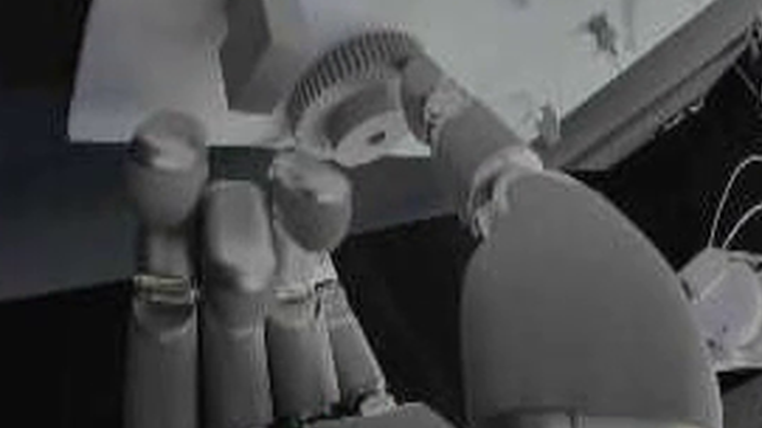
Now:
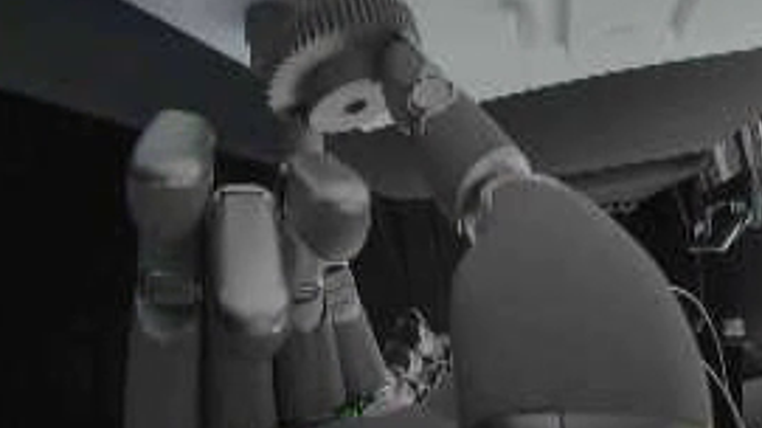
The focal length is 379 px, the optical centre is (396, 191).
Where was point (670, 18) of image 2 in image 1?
out of view
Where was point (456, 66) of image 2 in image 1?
[571, 90]
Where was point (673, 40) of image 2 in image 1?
[696, 4]
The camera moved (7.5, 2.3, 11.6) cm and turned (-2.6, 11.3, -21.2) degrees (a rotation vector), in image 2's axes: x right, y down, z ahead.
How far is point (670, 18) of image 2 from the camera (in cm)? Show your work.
In image 1: out of view, so can't triangulate
Depth ≈ 16.1 cm
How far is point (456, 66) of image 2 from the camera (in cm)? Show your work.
In image 1: (571, 90)
Lens distortion: too large to triangulate
Depth ≈ 21.9 cm
